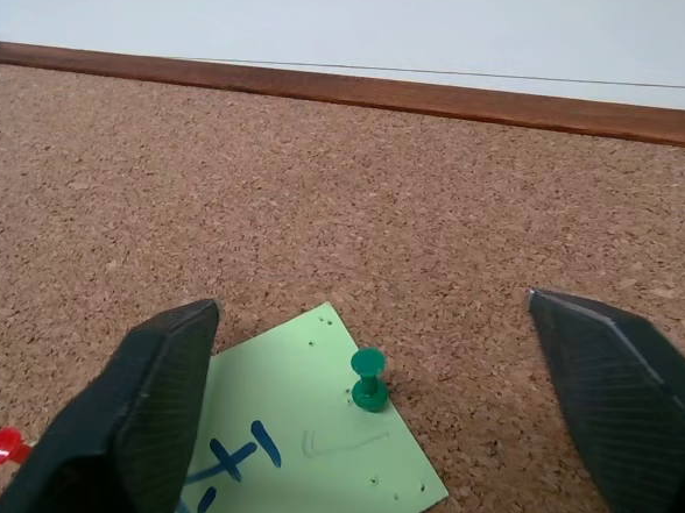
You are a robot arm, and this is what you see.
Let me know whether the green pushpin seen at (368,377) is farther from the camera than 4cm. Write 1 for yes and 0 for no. 1
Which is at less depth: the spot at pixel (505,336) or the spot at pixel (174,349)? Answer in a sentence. The spot at pixel (174,349) is nearer.
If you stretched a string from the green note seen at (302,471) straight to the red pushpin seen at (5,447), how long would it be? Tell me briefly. approx 5.6cm
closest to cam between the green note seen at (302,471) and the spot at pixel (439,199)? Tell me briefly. The green note seen at (302,471), I think.
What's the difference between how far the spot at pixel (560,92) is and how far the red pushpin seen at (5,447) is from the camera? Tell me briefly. 10.8cm, approximately.
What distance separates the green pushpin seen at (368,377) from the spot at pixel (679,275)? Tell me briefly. Looks like 8.3cm.
